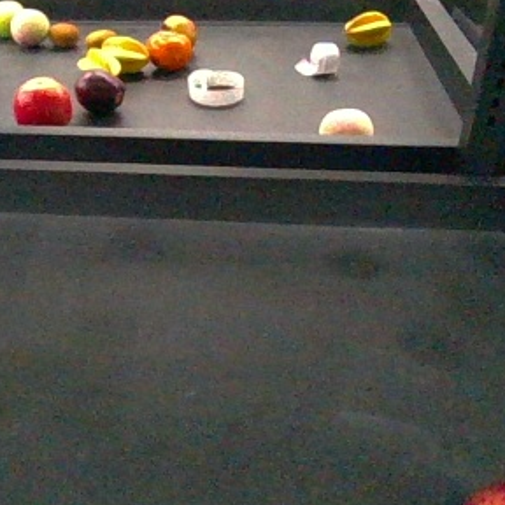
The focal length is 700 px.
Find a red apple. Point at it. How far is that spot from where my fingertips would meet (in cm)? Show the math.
Where the fingertips would meet: pixel (234, 335), depth ≈ 10.0 cm
Red apple: pixel (44, 104), depth ≈ 109.9 cm
Forward = object depth - fingertip depth = 109.9 - 10.0 = 99.9 cm
Right of the fingertips ≈ -22.0 cm
Down from the fingertips ≈ -13.9 cm
Distance = √(forward² + right² + down²) = √(99.9² + (-22.0)² + (-13.9)²) = 103.2 cm
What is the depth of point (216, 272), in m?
0.821
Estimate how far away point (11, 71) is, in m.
1.353
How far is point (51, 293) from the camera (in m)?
0.797
